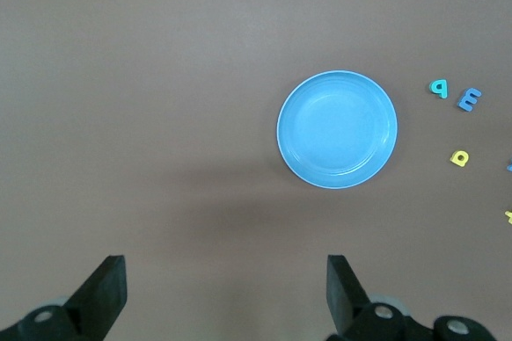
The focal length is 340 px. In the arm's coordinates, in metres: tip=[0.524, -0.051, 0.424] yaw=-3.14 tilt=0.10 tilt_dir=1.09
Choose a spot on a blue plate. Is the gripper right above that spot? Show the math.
Blue plate: at (337, 121)
Going straight down, the gripper lands at: (254, 126)
Offset right in the image: about 0.139 m
Offset up in the image: about 0.008 m
Image right, in the arm's axes = (cos(yaw), sin(yaw)) = (cos(-3.14), sin(-3.14)) = (-1.000, -0.002)
Image up, in the arm's axes = (-sin(yaw), cos(yaw)) = (0.002, -1.000)
Move = offset right * image right + offset up * image up = 0.139 * (-1.000, -0.002) + 0.008 * (0.002, -1.000) = (-0.139, -0.008) m
Goal = tip + move = (0.524, -0.051) + (-0.139, -0.008) = (0.385, -0.059) m
Length of the move = sqrt((-0.139)^2 + (-0.008)^2) = 0.139 m
Lined up (within 0.02 m)? 0.139 >= 0.02, so no
